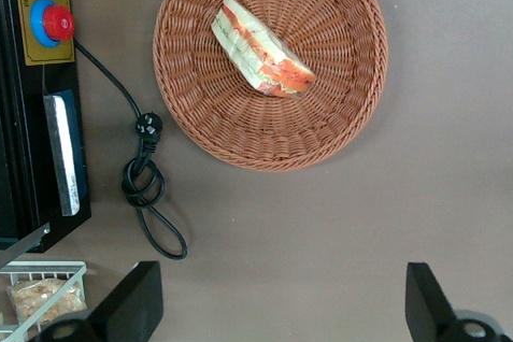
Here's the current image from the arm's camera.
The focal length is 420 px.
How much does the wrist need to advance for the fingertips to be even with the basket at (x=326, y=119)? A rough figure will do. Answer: Looks like 42 centimeters.
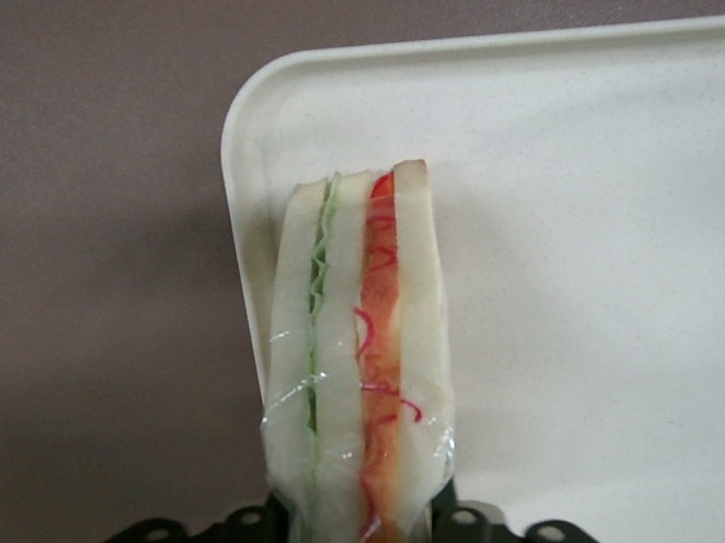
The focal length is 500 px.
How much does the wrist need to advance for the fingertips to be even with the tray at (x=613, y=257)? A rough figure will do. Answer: Looks like 3 centimeters.
